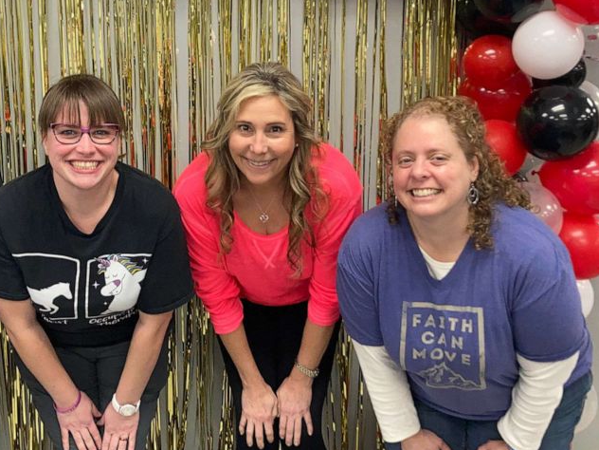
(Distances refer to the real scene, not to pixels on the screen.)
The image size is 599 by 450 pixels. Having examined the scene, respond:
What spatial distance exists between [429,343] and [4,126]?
124 cm

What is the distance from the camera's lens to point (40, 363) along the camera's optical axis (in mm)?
1538

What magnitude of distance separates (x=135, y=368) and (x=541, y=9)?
1.41 meters

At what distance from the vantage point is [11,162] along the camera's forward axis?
6.09ft

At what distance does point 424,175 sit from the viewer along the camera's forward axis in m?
1.35

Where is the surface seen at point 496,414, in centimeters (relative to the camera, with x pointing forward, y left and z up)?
(161, -43, -42)

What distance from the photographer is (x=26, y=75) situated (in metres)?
1.82

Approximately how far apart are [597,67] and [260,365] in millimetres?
1343

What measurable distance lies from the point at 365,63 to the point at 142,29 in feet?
2.13

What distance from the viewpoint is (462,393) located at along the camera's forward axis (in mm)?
1572

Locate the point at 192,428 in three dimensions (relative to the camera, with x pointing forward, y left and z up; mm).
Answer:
(2192, 336, -637)

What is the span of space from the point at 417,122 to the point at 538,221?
34cm

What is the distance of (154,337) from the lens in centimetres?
159

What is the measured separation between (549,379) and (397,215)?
1.47 ft

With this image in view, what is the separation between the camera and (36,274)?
1446 millimetres

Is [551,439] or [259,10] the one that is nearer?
[551,439]

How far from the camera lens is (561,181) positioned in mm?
1846

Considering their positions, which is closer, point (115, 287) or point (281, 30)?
point (115, 287)

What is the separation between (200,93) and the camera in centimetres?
194

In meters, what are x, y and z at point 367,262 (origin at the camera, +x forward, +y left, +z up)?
(1.49, -0.14, -0.08)
